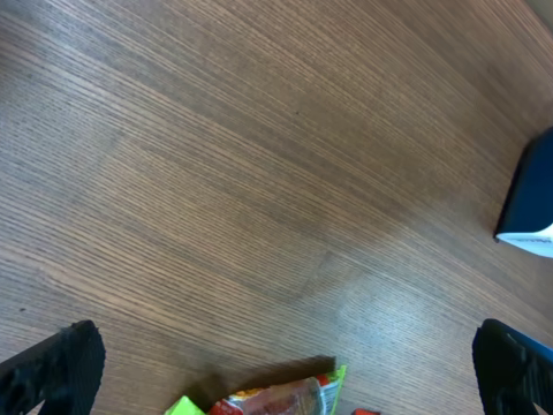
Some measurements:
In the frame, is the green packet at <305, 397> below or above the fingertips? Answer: The green packet at <305, 397> appears below the fingertips in the frame.
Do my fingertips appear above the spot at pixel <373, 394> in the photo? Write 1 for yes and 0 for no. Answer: 1.
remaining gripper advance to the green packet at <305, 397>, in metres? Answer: 0.11 m along the approach axis.
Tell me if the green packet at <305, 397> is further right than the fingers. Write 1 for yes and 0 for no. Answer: 1
